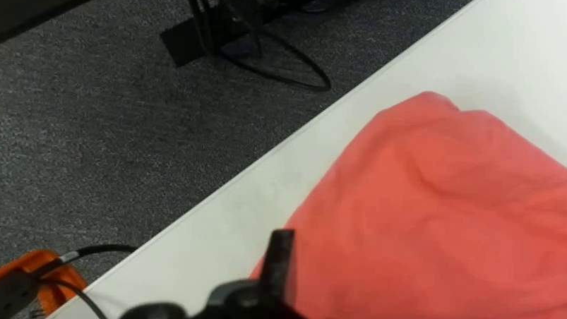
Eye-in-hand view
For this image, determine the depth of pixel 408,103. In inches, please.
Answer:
approx. 12.5 inches
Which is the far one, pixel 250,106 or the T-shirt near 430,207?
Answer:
pixel 250,106
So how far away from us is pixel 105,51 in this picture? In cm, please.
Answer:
approx. 110.2 centimeters
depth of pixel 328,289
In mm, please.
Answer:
approx. 342 millimeters
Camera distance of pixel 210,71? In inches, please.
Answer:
approx. 42.9 inches
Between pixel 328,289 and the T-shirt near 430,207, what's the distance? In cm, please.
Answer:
approx. 8.7 centimeters
